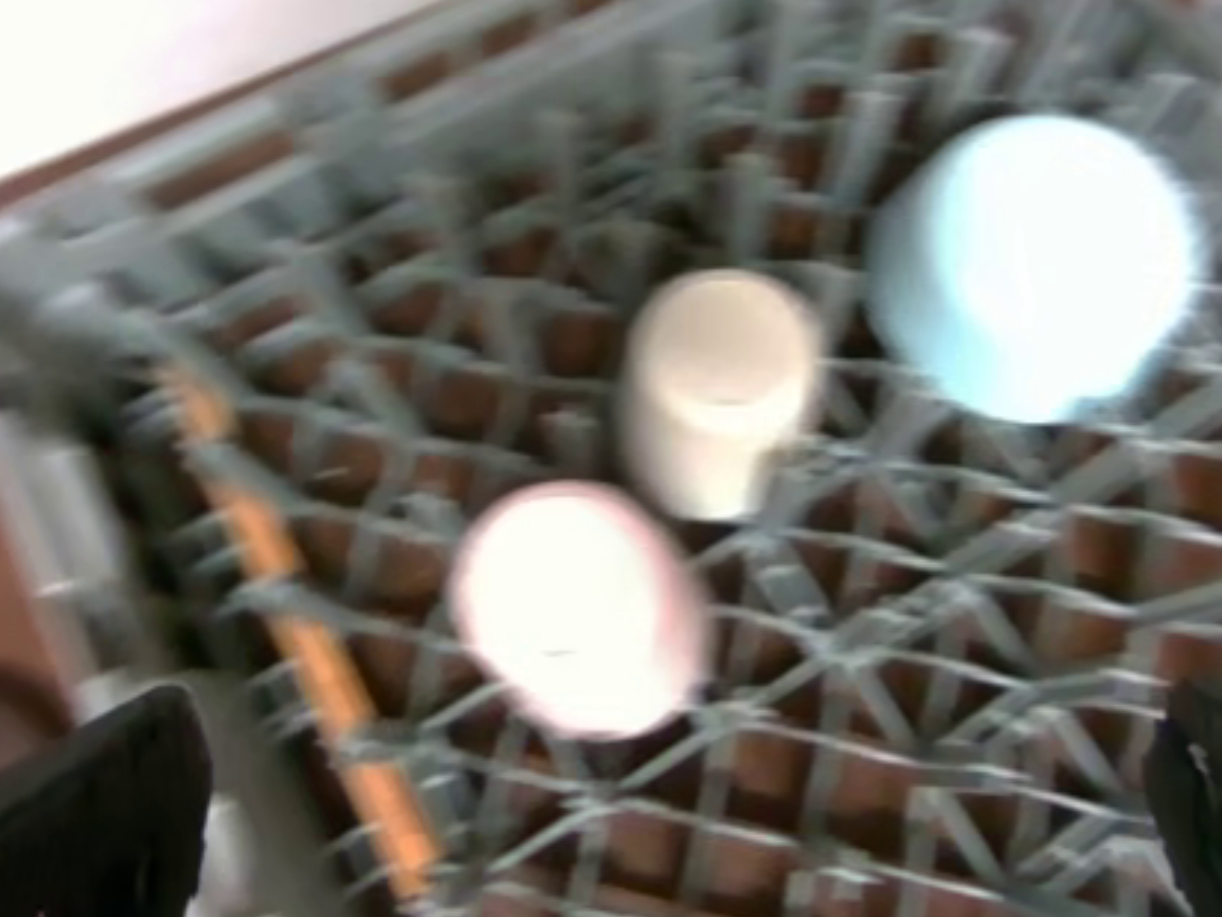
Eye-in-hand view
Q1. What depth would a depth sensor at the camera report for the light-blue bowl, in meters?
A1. About 0.332 m.

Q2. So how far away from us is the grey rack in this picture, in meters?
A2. About 0.420 m.

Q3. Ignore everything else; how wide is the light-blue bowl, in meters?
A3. About 0.111 m.

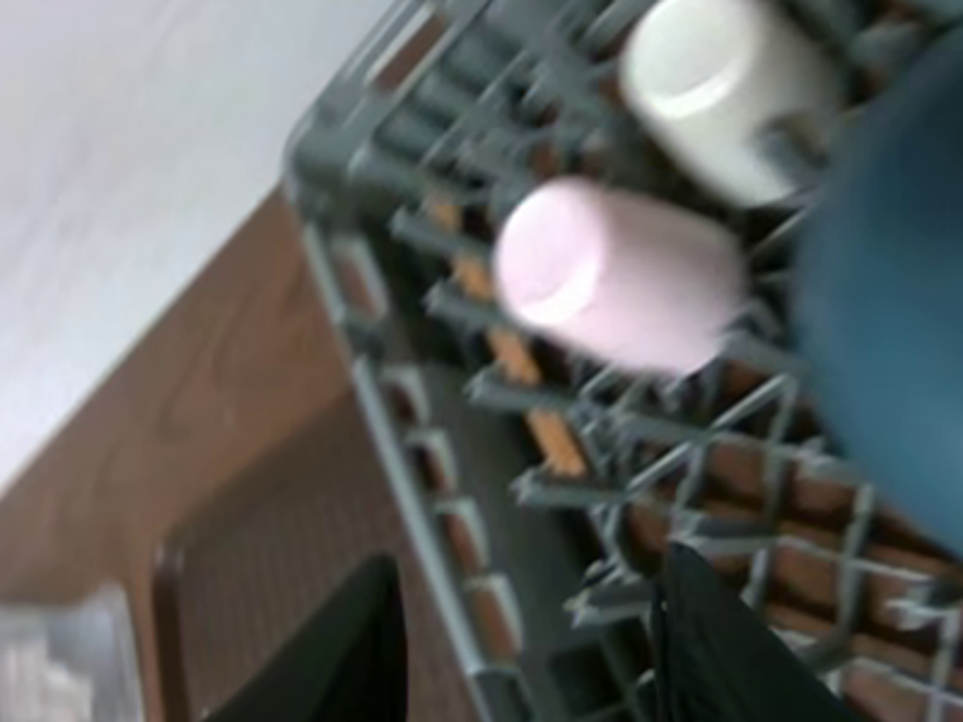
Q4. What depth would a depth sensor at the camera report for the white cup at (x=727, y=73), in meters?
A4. About 0.286 m.

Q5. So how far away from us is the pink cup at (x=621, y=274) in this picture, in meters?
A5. About 0.282 m.

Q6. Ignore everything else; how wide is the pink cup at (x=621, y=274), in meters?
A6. About 0.062 m.

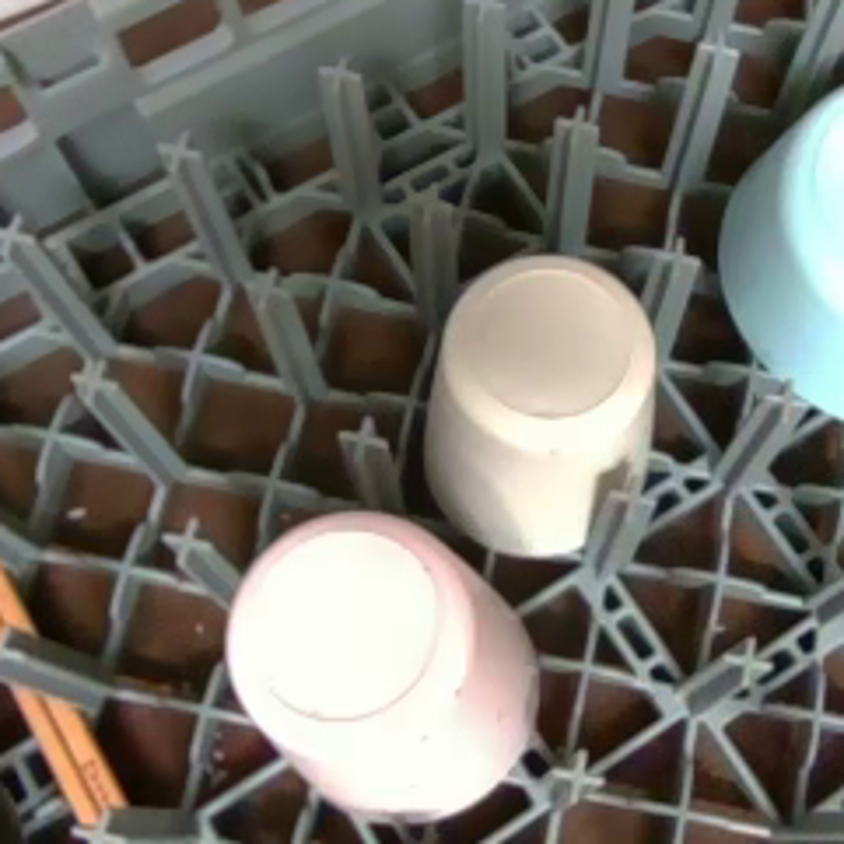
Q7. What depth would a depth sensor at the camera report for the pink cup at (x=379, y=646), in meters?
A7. About 0.253 m.

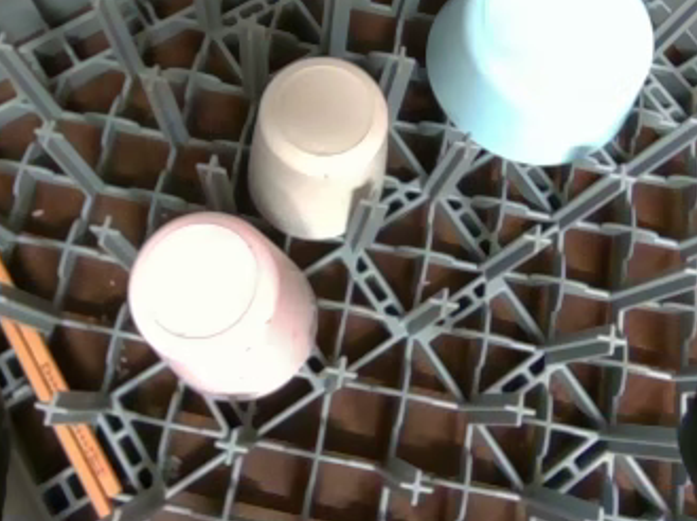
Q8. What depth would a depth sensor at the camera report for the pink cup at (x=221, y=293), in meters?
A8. About 0.252 m.

